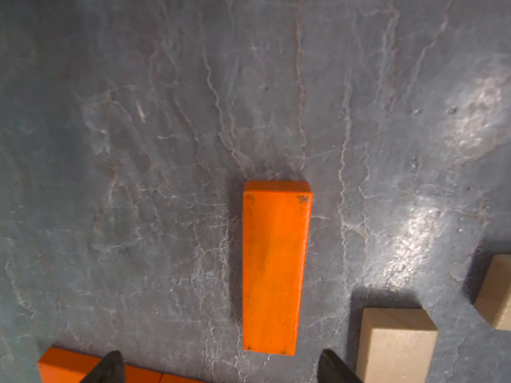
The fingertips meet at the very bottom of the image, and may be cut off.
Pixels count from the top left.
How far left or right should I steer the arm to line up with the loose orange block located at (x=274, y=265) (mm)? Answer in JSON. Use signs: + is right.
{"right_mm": 24}
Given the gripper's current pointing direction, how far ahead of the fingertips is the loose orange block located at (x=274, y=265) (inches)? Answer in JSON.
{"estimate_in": 1.7}
